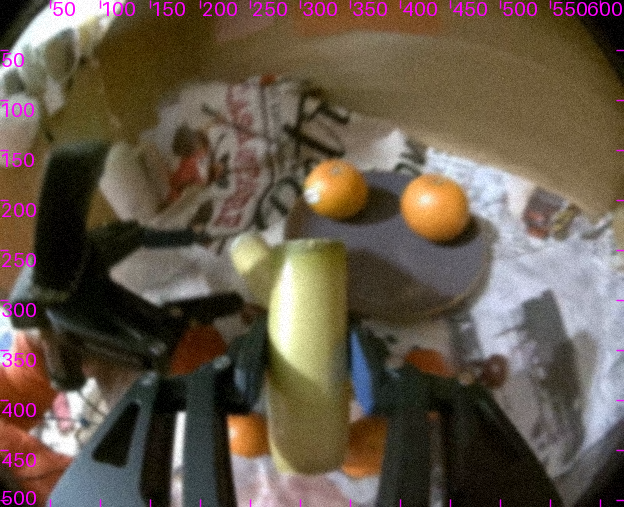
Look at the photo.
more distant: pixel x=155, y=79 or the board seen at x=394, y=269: pixel x=155, y=79
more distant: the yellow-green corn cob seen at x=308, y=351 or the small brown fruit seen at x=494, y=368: the small brown fruit
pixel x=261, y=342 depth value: 9.3 centimeters
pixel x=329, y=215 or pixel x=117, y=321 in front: pixel x=117, y=321
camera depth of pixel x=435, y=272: 18.7 centimeters
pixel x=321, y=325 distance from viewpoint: 9.4 centimeters
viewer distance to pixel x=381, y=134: 27.6 centimeters
